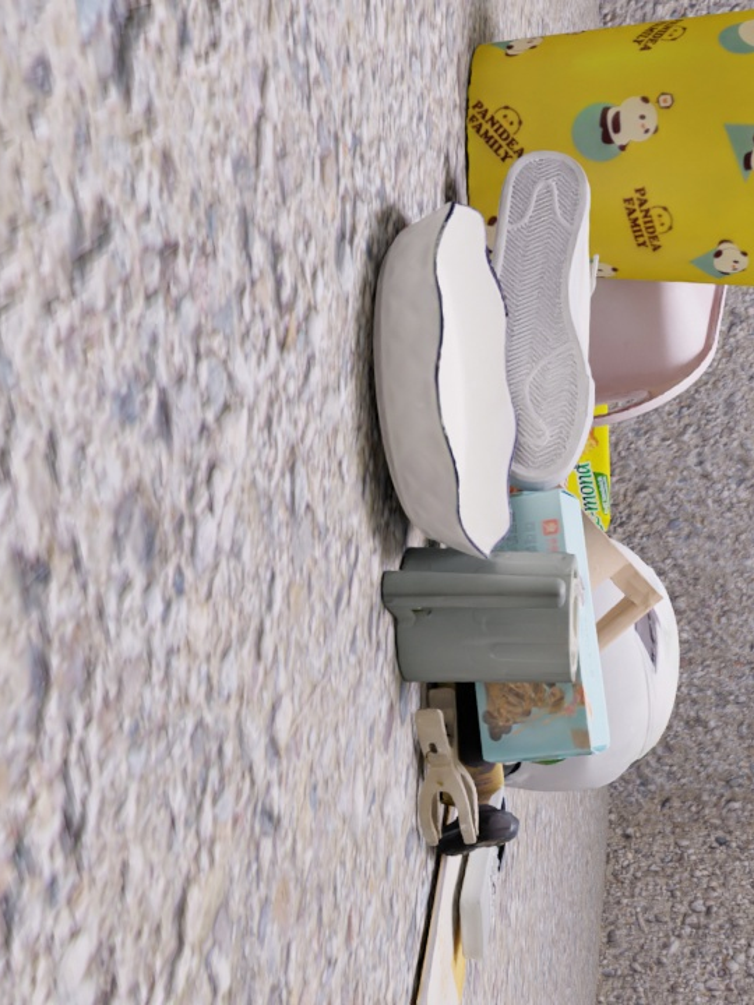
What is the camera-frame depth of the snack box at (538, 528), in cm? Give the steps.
Edge pixels: (519, 492), (550, 761)
Actual size across the line of sight ≈ 18.0 cm
Apparent size = √((550 − 519)² + (761 − 492)²) = 271 px
Focal length ≈ 1280 px
Depth = focal length × actual size / apparent size = 1280 × 18.0 / 271 = 85.0 cm
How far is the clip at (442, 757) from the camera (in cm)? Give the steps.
Edge pixels: (432, 688), (439, 841)
Actual size across the line of sight ≈ 10.0 cm
Apparent size = √((439 − 432)² + (841 − 688)²) = 153 px
Depth = focal length × actual size / apparent size = 1280 × 10.0 / 153 = 83.7 cm
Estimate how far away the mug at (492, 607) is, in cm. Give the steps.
Edge pixels: (382, 602), (580, 602)
Actual size across the line of sight ≈ 11.8 cm
Apparent size = 580 − 382 = 198 px
Depth = focal length × actual size / apparent size = 1280 × 11.8 / 198 = 76.3 cm
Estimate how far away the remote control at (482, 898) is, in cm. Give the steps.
Edge pixels: (482, 846), (473, 962)
Actual size across the line of sight ≈ 9.0 cm
Apparent size = √((482 − 473)² + (962 − 846)²) = 116 px
Depth = focal length × actual size / apparent size = 1280 × 9.0 / 116 = 99.3 cm
